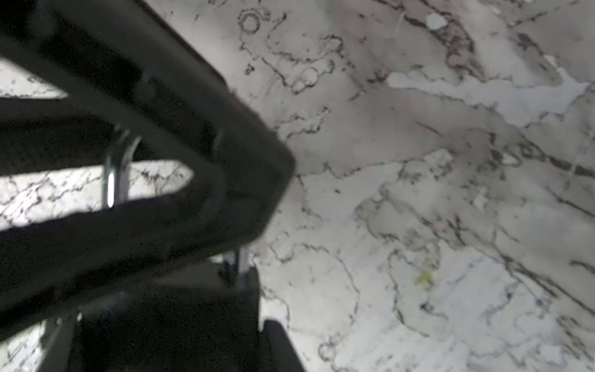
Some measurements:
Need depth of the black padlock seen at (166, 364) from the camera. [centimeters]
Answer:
9 cm.
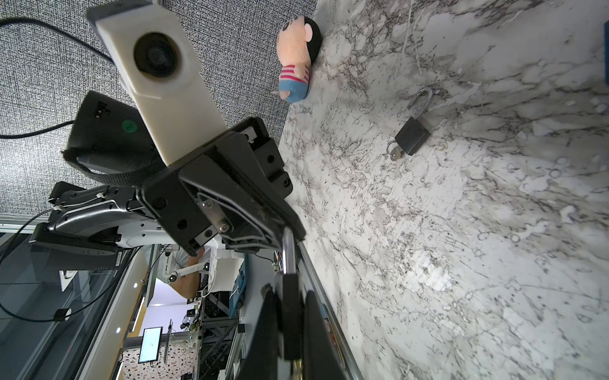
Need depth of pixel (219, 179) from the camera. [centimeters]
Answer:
12 cm.
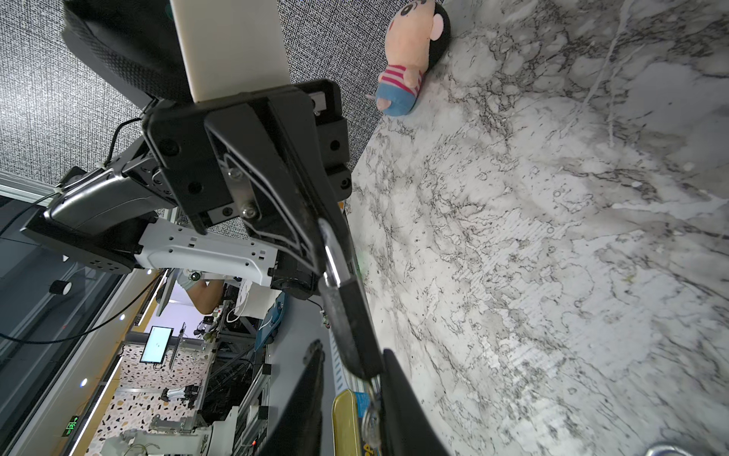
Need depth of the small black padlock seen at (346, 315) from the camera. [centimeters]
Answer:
8 cm.
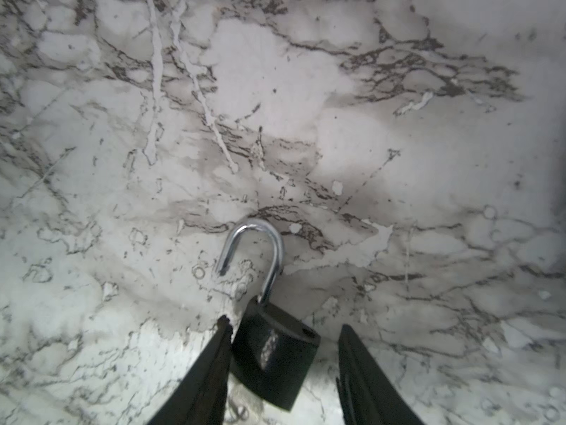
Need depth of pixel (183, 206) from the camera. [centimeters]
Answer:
11 cm.
